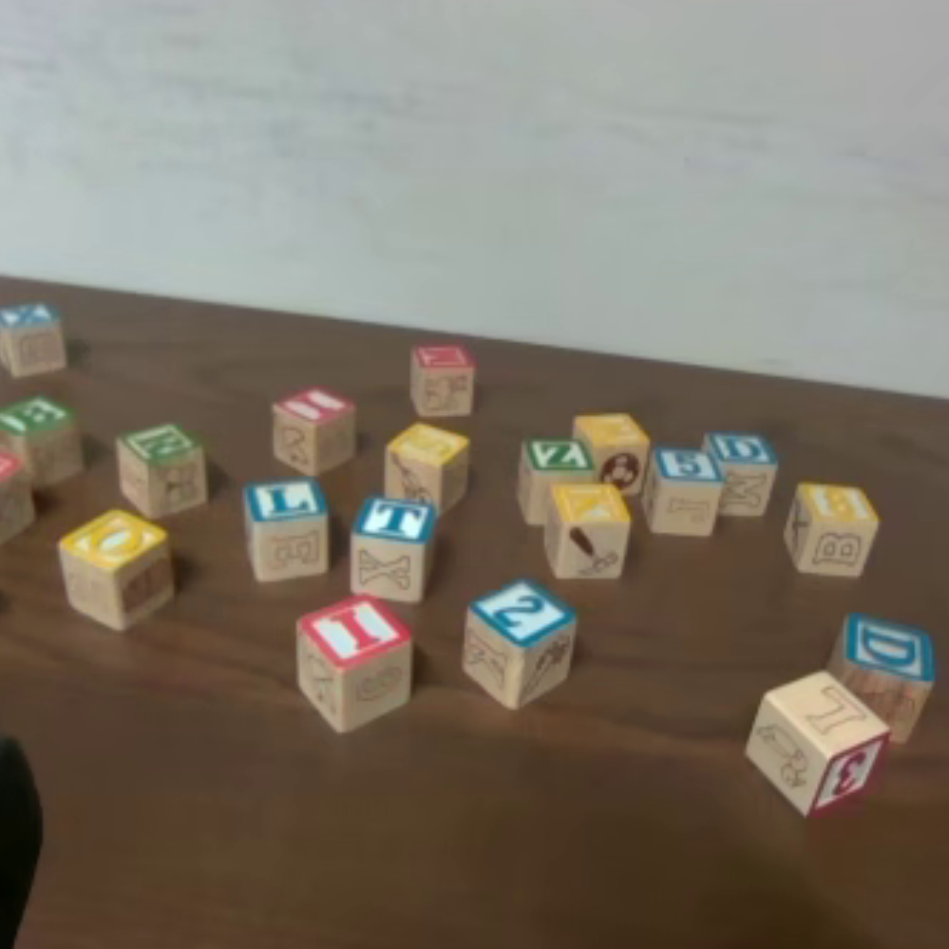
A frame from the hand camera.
Query: To pick up the cube at (822, 733), how wide is it across? Answer in a sentence.
Result: The span of the cube at (822, 733) from edge to edge is 1.8 in.
